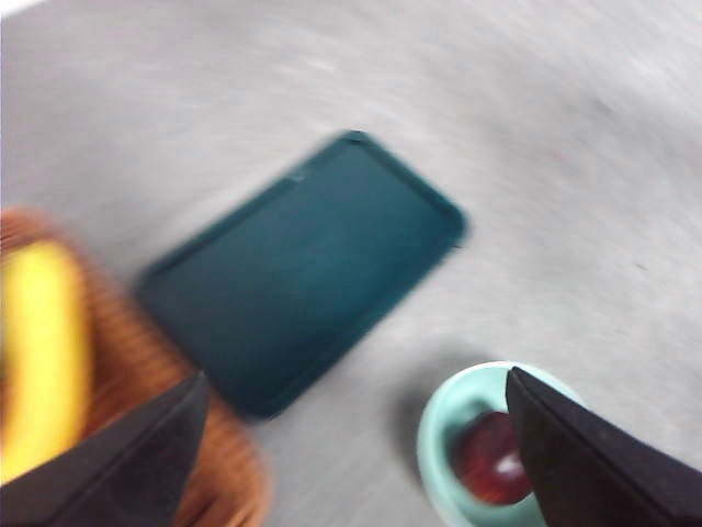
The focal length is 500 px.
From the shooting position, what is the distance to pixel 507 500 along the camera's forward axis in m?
0.326

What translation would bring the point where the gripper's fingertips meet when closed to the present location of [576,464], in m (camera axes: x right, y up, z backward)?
(0.038, -0.006, 0.034)

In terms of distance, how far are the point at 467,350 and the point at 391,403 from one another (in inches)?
3.08

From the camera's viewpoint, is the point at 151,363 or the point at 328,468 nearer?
the point at 151,363

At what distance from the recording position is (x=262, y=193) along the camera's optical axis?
1.502 ft

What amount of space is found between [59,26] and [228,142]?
240 mm

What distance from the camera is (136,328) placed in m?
0.330

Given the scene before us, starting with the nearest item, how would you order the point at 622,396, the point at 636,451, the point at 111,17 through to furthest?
the point at 636,451 → the point at 622,396 → the point at 111,17

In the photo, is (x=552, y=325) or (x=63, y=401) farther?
(x=552, y=325)

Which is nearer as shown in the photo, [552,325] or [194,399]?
[194,399]

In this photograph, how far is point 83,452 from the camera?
8.5 cm

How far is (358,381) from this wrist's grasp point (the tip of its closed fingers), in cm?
27.3

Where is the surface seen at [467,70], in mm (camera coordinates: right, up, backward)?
(121, 215, -556)

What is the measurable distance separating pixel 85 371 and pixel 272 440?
0.139m

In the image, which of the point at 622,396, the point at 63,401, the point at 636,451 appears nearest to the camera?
the point at 636,451

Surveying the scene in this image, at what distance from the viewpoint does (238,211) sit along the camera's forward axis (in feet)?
1.464

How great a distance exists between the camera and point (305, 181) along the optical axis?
1.533ft

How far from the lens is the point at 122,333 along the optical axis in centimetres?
32.8

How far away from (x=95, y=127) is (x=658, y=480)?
52.5 cm

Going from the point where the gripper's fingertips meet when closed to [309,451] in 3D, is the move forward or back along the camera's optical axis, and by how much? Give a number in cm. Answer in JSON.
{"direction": "forward", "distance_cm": 24.0}

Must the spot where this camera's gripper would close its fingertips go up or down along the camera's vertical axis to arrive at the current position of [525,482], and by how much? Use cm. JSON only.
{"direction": "down", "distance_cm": 11.2}

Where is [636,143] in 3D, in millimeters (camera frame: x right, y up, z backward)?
(293, 128, -529)

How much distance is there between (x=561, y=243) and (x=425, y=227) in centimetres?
12.8

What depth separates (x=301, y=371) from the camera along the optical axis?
0.385 m

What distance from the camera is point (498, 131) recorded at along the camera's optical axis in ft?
1.705

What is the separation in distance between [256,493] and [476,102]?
434 millimetres

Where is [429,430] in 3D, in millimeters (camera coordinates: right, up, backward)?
(53, -125, -375)
